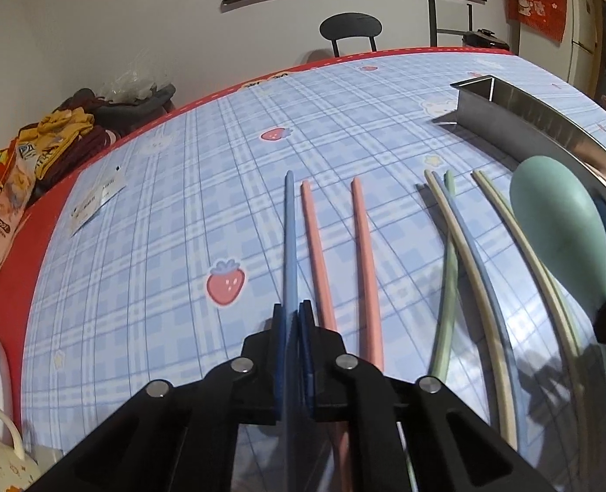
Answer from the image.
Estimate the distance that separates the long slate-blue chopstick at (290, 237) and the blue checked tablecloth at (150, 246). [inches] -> ~4.3 inches
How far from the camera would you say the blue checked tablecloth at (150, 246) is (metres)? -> ~0.180 metres
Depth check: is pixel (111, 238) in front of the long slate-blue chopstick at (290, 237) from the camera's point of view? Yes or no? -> no
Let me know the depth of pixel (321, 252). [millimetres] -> ~147 millimetres
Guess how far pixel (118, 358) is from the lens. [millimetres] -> ~128 millimetres
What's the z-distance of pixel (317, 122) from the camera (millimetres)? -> ~242 millimetres
